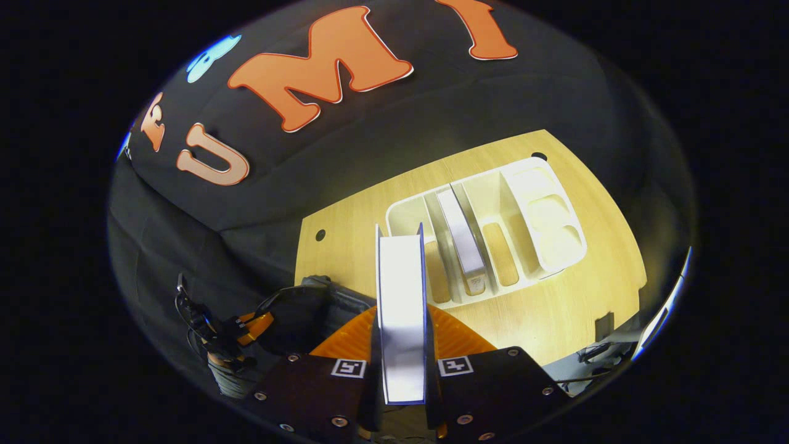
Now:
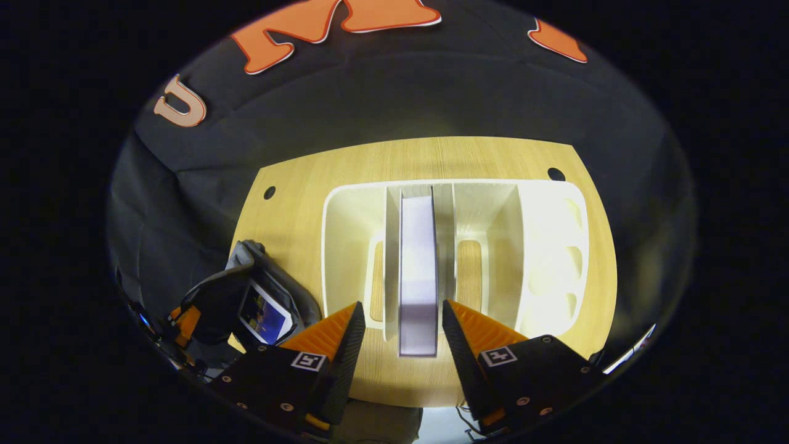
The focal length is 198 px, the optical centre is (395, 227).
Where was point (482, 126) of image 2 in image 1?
[471, 141]
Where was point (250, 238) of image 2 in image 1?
[313, 274]
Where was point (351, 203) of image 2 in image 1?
[404, 214]
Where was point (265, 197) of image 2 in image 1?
[317, 239]
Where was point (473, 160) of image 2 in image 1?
[474, 169]
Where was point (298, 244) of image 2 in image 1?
[358, 266]
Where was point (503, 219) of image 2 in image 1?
[507, 201]
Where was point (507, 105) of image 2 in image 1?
[480, 119]
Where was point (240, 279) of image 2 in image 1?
[319, 299]
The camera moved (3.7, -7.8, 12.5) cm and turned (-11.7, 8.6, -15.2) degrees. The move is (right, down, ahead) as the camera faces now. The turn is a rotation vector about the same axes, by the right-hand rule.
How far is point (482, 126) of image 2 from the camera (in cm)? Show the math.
In image 1: (471, 141)
Lens distortion: too large to triangulate
Depth: about 40.7 cm
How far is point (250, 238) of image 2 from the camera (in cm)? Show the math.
In image 1: (313, 274)
Lens distortion: too large to triangulate
Depth: about 51.1 cm
